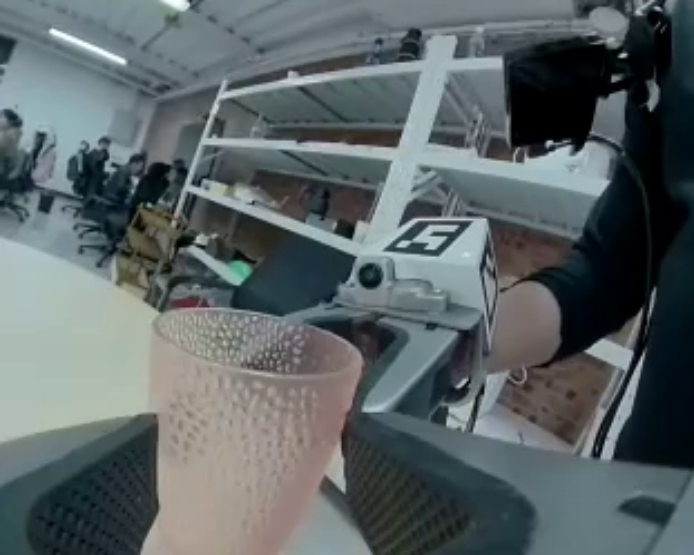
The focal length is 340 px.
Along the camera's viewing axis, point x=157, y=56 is 4.13 metres out.
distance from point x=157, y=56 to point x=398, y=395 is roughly 6.10 metres
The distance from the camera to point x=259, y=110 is 2.64 metres.
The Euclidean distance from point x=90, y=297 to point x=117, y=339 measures 0.15 metres.
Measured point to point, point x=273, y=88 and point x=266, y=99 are 0.28 metres apart.
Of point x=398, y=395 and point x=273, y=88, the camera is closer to point x=398, y=395.
